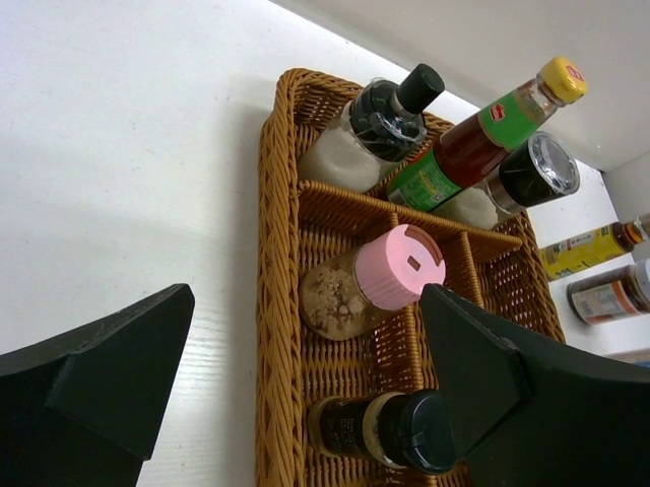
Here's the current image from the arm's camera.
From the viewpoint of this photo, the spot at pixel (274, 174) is 11.4 inches away.
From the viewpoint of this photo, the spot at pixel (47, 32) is 12.1 inches away.
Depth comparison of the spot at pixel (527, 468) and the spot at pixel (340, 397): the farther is the spot at pixel (340, 397).
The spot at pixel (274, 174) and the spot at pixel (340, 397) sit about 6.8 inches from each other.
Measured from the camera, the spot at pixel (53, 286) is 9.6 inches away.
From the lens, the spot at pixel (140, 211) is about 11.3 inches away.
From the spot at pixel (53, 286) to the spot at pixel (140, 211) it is 3.0 inches.
